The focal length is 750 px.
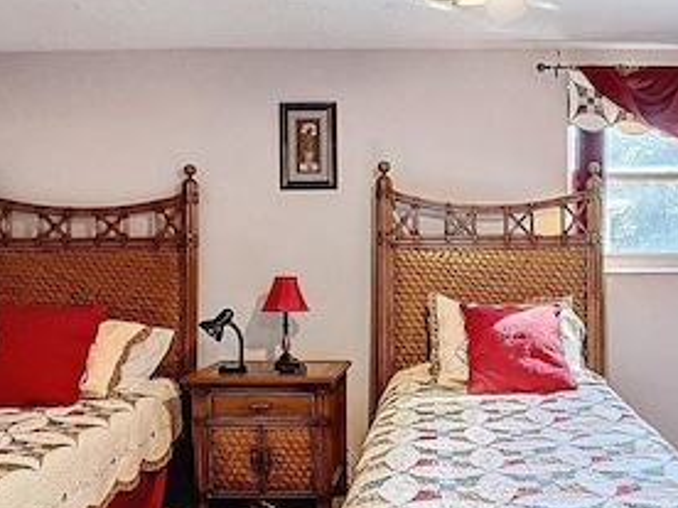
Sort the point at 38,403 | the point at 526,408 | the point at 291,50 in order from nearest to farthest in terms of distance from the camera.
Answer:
1. the point at 526,408
2. the point at 38,403
3. the point at 291,50

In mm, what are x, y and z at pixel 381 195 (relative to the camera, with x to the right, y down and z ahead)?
(246, -311, 3968)

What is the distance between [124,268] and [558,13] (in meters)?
2.55

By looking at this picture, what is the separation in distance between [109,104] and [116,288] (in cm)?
99

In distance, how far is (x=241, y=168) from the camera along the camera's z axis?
4154 millimetres

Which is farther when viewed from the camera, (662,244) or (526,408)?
(662,244)

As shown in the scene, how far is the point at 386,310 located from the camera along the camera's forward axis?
394 cm

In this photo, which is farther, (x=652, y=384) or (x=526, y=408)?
(x=652, y=384)

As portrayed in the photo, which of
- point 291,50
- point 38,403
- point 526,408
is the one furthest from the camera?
point 291,50

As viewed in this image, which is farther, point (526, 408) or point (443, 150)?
point (443, 150)

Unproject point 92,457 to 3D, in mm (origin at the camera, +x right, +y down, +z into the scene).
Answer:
(-889, 758, 3011)

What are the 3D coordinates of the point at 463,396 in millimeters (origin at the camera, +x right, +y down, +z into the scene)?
(539, 604, 3161)

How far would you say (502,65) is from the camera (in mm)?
3942

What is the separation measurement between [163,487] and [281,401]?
72cm

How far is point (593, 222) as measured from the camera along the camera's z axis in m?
3.80

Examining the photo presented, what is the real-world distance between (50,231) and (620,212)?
3.05 m

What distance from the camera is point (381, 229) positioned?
3.97m

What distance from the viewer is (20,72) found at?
14.2 feet

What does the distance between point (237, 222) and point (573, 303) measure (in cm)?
183

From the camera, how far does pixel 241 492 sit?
3622mm

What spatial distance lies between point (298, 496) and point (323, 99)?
79.3 inches

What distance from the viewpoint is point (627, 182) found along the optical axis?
12.9 ft

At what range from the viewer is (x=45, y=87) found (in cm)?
432
